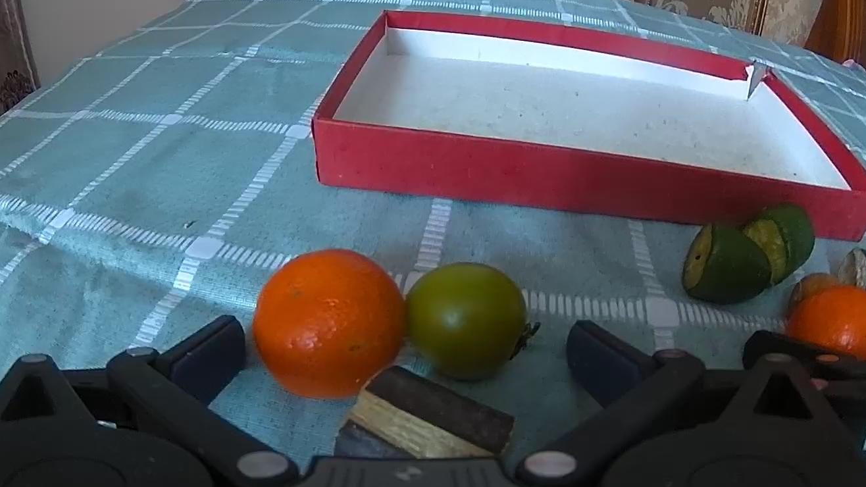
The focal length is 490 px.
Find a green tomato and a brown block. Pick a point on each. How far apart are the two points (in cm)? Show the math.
Green tomato: at (465, 318), depth: about 13.0 cm
Brown block: at (434, 417), depth: about 10.1 cm
Offset across the image: about 1.9 cm
Depth offset = 13.0 - 10.1 = 2.9 cm
Total distance = sqrt(offset across the image^2 + depth offset^2) = sqrt(1.9^2 + 2.9^2) = 3.5 cm
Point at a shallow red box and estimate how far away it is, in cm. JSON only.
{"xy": [553, 174], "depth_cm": 19.7}
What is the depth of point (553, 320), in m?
0.162
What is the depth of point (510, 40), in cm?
34.4
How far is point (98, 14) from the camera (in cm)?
79.1
